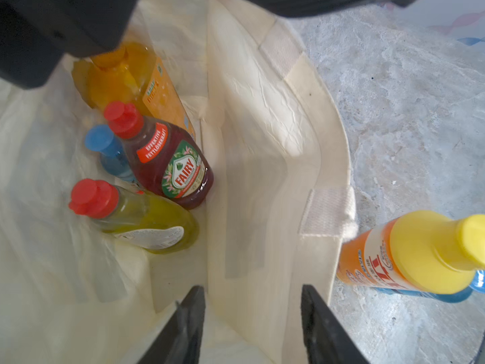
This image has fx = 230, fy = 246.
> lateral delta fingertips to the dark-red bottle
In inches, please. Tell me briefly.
Close to 4.0 in left.
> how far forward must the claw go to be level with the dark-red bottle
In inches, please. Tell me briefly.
7.1 in in the pointing direction.
